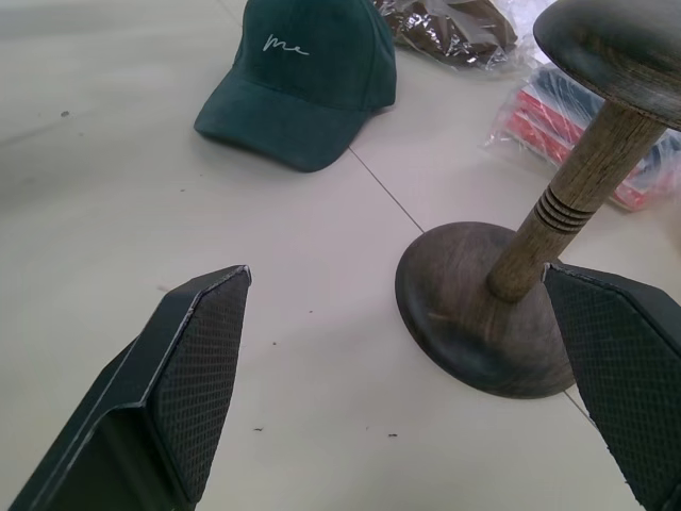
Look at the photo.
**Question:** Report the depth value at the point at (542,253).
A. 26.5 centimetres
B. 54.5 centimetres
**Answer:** A

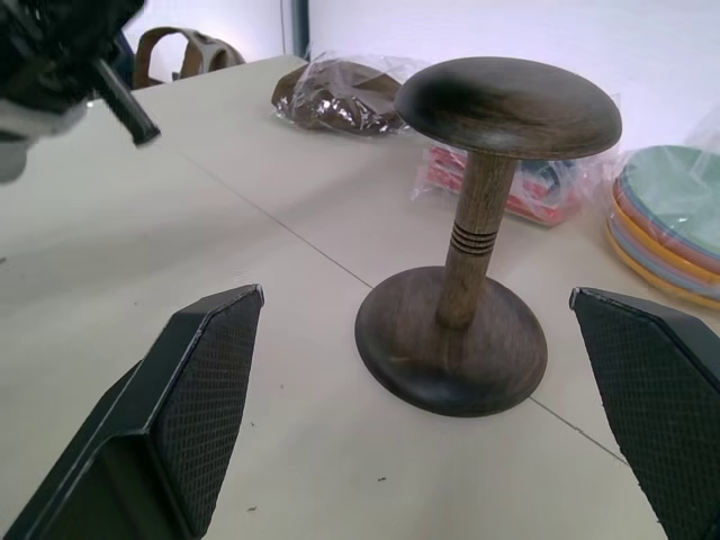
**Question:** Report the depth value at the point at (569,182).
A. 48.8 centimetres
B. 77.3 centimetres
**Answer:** A

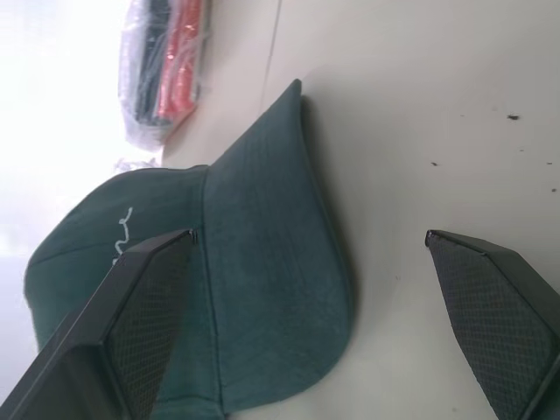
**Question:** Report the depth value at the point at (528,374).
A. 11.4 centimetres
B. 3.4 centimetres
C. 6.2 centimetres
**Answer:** C

